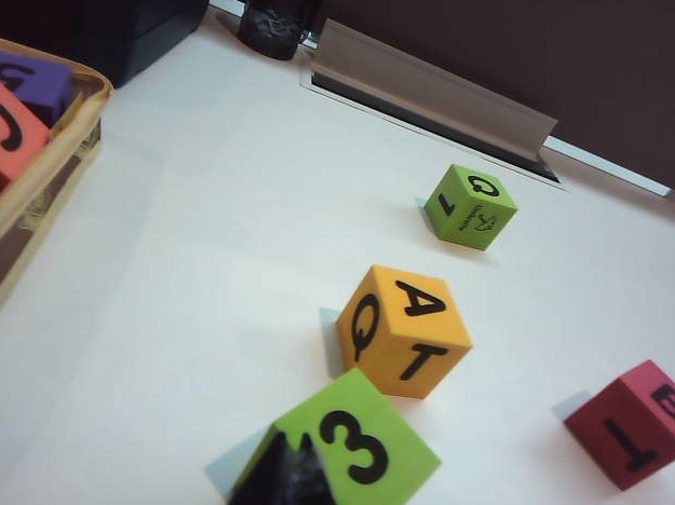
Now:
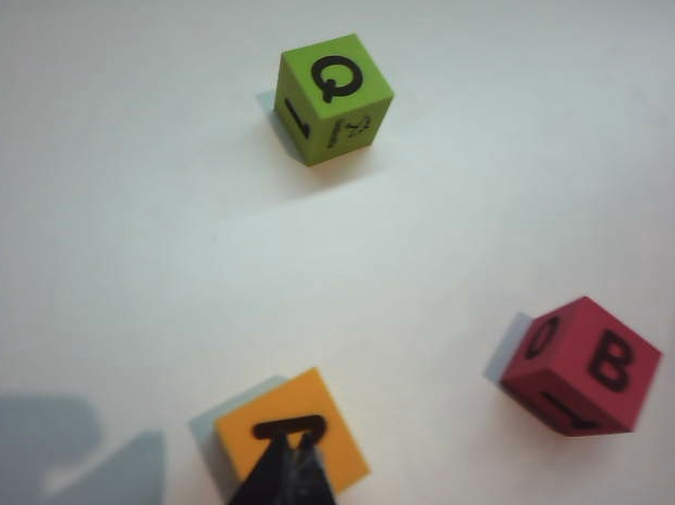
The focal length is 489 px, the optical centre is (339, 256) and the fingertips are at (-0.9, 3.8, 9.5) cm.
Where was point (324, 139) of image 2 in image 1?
[460, 219]
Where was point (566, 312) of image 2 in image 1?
[631, 371]
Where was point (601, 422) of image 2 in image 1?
[660, 449]
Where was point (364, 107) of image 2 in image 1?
[497, 205]
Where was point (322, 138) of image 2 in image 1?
[460, 217]
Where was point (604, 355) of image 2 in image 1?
[665, 396]
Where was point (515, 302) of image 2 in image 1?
[582, 380]
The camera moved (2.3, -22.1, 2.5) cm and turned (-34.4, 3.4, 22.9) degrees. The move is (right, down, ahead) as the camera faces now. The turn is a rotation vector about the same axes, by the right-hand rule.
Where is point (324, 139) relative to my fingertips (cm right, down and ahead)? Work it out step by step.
Same point in image 1: (460, 219)
Lens distortion: small
Without the rotation = (460, 219) rotated by (34.4, -3.4, -22.9) degrees = (360, -183)
Shift in y = -183 - 139 = -322 px
Pixels from centre = -183 - 256 = -439 px
Depth = (focal length * move down - pixels from centre * move ahead) / shift = (489 * (-22.1) - (-439) * 2.5) / (-322) = (-10806.9 - (-1097.5)) / (-322) = -9709.4 / (-322) = 30.2 cm
Right of the camera = (x - centre x) * depth / focal length = (324 - 339) * 30.2 / 489 = -0.9 cm
Down from the camera = (y - centre y) * depth / focal length = (139 - 256) * 30.2 / 489 = -7.2 cm
From the fingertips = (right, down, depth) - fingertips = (-0.9, -7.2, 30.2) - (-0.9, 3.8, 9.5) = (0.0, -11.0, 20.7) cm
Between the fingers? no
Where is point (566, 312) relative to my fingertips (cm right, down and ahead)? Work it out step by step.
Same point in image 1: (631, 371)
Lens distortion: small
Without the rotation = (631, 371) rotated by (34.4, -3.4, -22.9) degrees = (585, -57)
Shift in y = -57 - 312 = -369 px
Pixels from centre = -57 - 256 = -313 px
Depth = (focal length * move down - pixels from centre * move ahead) / shift = (489 * (-22.1) - (-313) * 2.5) / (-369) = (-10806.9 - (-782.5)) / (-369) = -10024.4 / (-369) = 27.2 cm
Right of the camera = (x - centre x) * depth / focal length = (566 - 339) * 27.2 / 489 = 12.6 cm
Down from the camera = (y - centre y) * depth / focal length = (312 - 256) * 27.2 / 489 = 3.1 cm
From the fingertips = (right, down, depth) - fingertips = (12.6, 3.1, 27.2) - (-0.9, 3.8, 9.5) = (13.5, -0.7, 17.7) cm
Between the fingers? no
